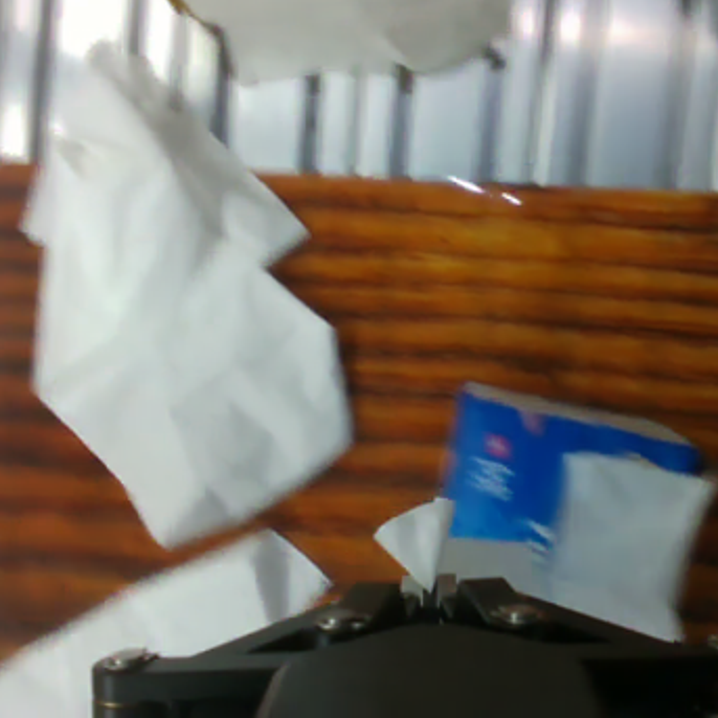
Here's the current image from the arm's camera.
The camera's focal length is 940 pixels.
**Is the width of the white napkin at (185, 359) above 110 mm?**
yep

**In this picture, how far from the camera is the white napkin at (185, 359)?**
406 mm

